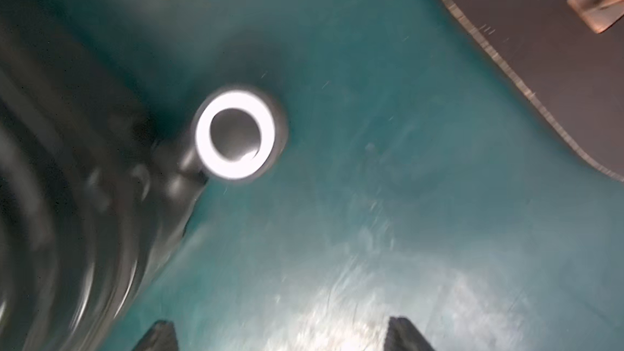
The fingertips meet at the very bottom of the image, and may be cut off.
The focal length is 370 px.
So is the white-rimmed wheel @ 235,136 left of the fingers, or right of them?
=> Left for the white-rimmed wheel @ 235,136.
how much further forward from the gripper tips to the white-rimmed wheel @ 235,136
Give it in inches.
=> 5 inches.
